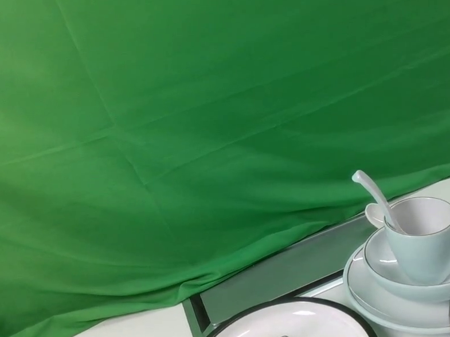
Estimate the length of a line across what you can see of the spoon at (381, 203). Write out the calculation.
Actual size ~ 7.9 cm
Edges: (355, 171), (401, 227)
Size in the image = sqrt((401 - 355)**2 + (227 - 171)**2) = 72 px
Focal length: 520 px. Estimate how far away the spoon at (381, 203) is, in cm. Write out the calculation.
Depth = focal length * actual size / size in the image = 520 * 7.9 / 72 = 57.1 cm
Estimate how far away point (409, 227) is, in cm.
54.4
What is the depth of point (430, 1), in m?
0.691
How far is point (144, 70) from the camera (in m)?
0.584
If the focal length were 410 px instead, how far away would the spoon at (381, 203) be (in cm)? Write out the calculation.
Depth = focal length * actual size / size in the image = 410 * 7.9 / 72 = 45.0 cm
